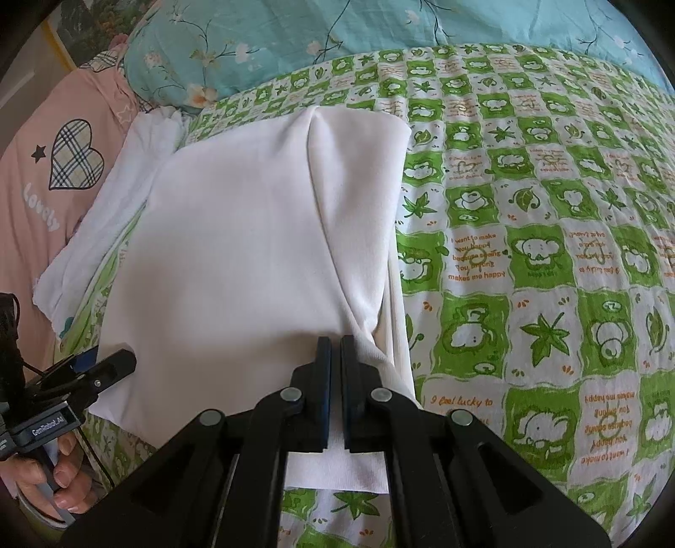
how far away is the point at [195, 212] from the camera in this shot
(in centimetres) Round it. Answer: 18
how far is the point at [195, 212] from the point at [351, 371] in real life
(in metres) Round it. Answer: 0.17
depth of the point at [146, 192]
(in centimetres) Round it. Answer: 43
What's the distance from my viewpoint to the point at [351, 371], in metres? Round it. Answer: 0.09
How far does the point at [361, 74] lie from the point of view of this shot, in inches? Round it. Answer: 11
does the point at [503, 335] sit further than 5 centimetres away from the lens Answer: yes
